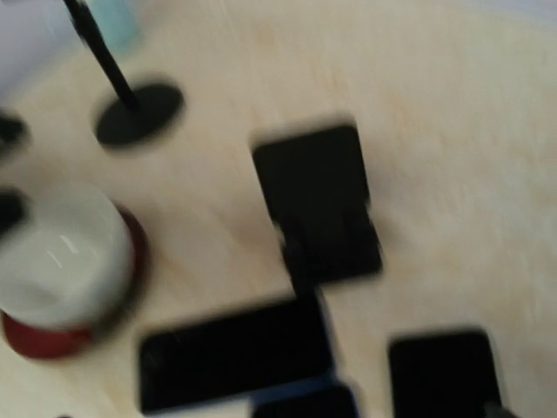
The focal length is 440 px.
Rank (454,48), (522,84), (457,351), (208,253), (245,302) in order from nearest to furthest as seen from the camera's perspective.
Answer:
(457,351) < (245,302) < (208,253) < (522,84) < (454,48)

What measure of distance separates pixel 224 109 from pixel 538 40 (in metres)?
0.37

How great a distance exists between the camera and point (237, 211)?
15.77 inches

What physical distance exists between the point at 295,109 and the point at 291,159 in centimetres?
19.6

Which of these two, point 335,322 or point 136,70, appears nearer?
point 335,322

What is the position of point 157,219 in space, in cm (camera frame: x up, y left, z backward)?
(-0.9, 11.1, -41.6)

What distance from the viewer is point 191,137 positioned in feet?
1.56

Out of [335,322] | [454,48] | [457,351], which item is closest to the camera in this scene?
[457,351]

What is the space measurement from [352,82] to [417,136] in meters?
0.11

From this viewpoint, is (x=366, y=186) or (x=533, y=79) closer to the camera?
(x=366, y=186)

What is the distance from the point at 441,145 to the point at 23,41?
640 mm

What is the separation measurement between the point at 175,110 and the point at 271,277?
9.59 inches

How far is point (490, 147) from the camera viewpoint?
379mm

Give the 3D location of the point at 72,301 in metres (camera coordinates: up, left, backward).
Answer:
(-0.065, 0.141, -0.292)

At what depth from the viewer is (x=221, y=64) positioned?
21.51 inches

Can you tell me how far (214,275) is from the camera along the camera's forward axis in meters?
0.36

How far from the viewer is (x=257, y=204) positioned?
40.0 centimetres

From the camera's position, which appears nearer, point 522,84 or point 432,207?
point 432,207

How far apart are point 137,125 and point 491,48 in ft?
1.35

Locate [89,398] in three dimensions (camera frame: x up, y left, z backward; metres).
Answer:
(-0.150, 0.147, -0.322)

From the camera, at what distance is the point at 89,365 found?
33.9 cm

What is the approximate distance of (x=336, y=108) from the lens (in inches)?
17.79

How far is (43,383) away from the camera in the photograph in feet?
1.11
